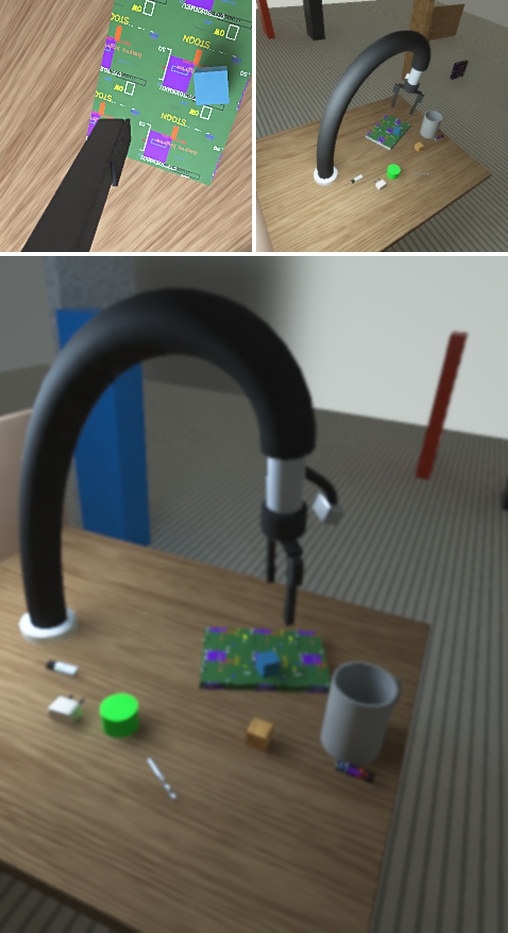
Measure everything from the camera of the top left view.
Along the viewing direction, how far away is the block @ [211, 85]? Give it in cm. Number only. 22.9
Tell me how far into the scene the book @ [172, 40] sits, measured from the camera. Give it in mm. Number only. 254
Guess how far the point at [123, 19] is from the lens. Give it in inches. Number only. 10.3
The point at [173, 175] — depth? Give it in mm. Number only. 318
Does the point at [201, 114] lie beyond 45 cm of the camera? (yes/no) No.
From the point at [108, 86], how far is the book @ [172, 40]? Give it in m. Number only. 0.079
